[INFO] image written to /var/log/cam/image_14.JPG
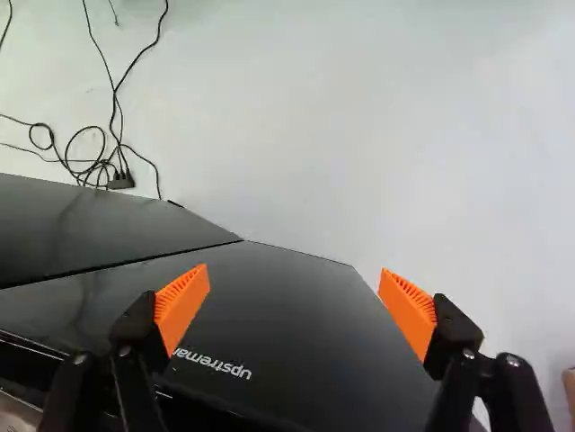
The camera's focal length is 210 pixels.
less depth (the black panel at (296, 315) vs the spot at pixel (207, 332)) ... the spot at pixel (207, 332)
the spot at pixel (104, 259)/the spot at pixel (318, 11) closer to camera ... the spot at pixel (104, 259)
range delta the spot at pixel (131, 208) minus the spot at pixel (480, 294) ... -21.7 centimeters
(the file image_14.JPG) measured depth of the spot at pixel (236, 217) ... 94.7 centimeters
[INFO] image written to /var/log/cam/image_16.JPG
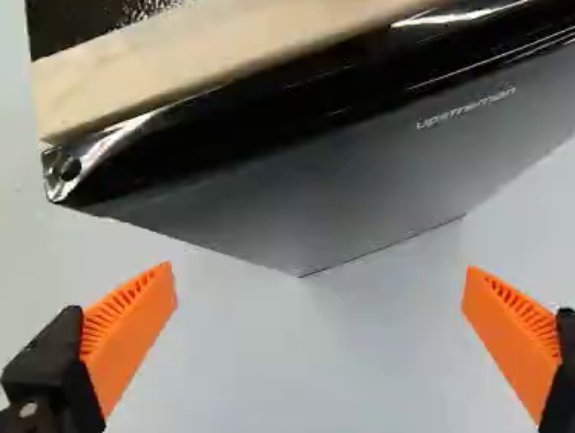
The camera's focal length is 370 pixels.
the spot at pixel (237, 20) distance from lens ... 20.1 centimeters
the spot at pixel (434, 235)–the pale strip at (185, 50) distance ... 83.7 centimeters
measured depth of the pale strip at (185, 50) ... 20.4 centimeters
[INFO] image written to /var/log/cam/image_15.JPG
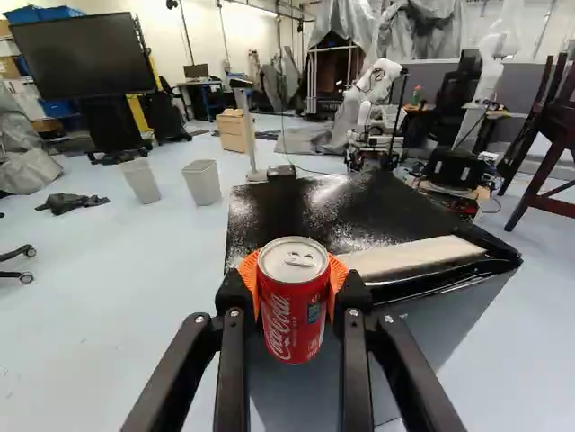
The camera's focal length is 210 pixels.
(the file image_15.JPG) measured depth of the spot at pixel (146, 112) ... 400.5 centimeters
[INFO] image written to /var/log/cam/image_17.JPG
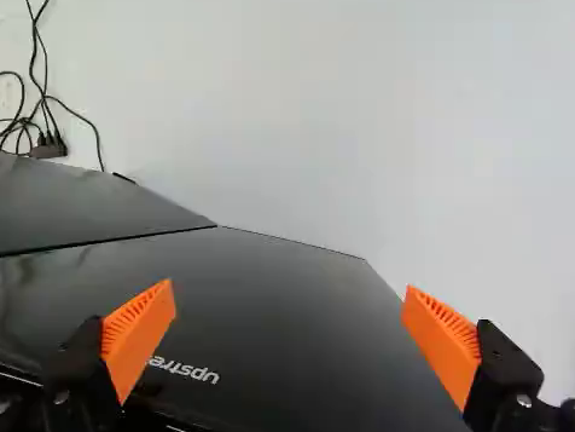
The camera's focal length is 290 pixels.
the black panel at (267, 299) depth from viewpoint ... 30.2 centimeters
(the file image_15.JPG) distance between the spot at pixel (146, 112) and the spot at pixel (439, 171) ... 490.0 centimeters
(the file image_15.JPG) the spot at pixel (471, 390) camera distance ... 85.2 centimeters
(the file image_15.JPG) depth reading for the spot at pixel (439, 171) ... 148.1 centimeters
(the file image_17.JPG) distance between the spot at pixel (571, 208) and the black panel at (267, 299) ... 99.3 centimeters
